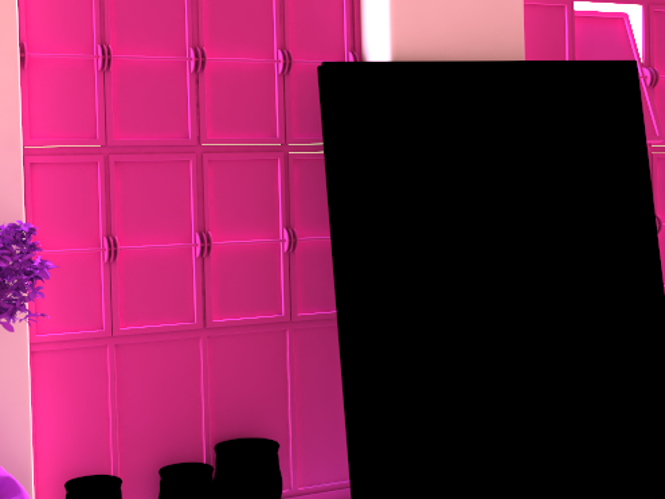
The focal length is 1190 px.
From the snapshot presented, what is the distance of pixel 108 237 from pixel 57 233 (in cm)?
16

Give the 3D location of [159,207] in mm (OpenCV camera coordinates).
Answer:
(-555, -134, 3799)

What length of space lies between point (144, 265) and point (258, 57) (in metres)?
0.79

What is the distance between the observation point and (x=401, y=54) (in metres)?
3.94

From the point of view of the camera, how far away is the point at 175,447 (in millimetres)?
3858

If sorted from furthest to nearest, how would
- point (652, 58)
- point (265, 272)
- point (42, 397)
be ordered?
1. point (652, 58)
2. point (265, 272)
3. point (42, 397)

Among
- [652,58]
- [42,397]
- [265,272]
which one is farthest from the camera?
[652,58]

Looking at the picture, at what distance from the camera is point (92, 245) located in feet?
12.1

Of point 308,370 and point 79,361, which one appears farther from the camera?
point 308,370

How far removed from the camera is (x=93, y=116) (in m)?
3.69

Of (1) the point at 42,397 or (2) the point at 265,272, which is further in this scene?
(2) the point at 265,272

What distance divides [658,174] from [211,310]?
198cm

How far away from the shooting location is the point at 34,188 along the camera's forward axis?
361cm

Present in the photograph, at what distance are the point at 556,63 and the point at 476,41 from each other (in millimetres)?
284

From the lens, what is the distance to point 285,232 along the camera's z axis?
13.0ft

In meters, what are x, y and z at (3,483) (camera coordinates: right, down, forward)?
(-0.85, 0.60, 3.06)

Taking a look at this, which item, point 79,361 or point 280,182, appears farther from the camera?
point 280,182

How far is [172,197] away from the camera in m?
3.82

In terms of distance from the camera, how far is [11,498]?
306 centimetres

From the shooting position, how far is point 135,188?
12.3 ft

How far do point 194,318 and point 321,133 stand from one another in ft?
2.52

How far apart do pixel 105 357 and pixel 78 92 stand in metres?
0.83

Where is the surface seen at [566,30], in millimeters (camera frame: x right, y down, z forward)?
(889, -834, 4527)
